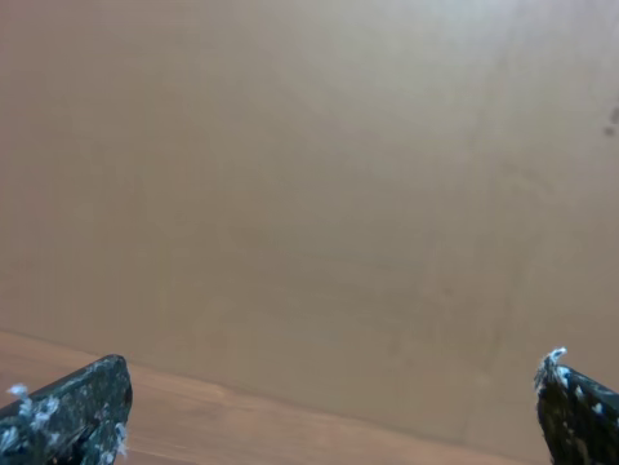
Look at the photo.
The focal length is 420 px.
Estimate, in the real 3D scene, the distance from the spot at (497, 131) to the spot at (230, 22). Use a full sentence.
=> The actual distance between the spot at (497, 131) and the spot at (230, 22) is close to 396 mm.
Guess how far the spot at (506, 247) is from the lens. Use a full sentence.
=> The spot at (506, 247) lies at roughly 597 mm from the camera.
From this vantage point, how far off is the spot at (230, 22)? Use a full sentence.
=> The z-distance from the camera to the spot at (230, 22) is 569 mm.
Could you estimate how far the spot at (408, 45) is from the camera? Use a full sentence.
=> The estimated depth of the spot at (408, 45) from the camera is 564 mm.
